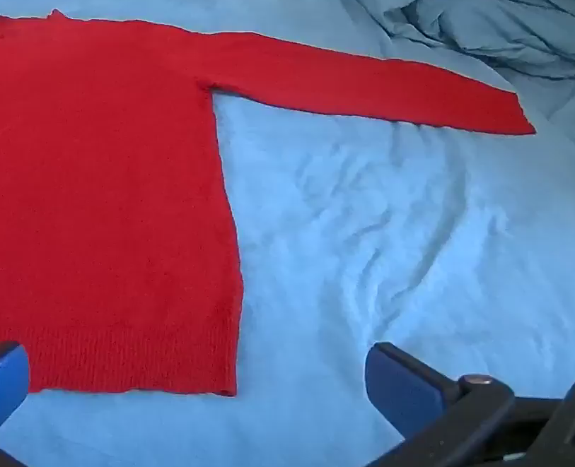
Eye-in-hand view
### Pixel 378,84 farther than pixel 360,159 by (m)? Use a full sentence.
The depth offset of pixel 378,84 relative to pixel 360,159 is 0.093 m.

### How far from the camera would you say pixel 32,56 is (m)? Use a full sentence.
The estimated depth of pixel 32,56 from the camera is 0.566 m.

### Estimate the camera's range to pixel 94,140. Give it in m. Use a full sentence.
The estimated depth of pixel 94,140 from the camera is 0.474 m.

